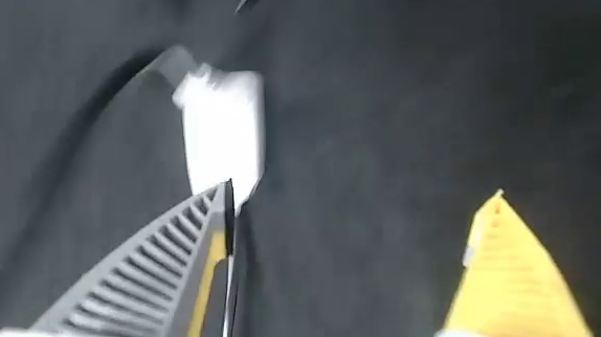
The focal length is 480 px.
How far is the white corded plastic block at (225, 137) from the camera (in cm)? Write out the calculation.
Actual size ≈ 4.1 cm
Endpoints: (183, 137), (264, 137)
Apparent size = 264 - 183 = 81 px
Depth = focal length * actual size / apparent size = 480 * 4.1 / 81 = 24.3 cm
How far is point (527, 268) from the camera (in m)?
0.09
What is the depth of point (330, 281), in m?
0.23
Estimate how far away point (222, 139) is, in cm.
23.1
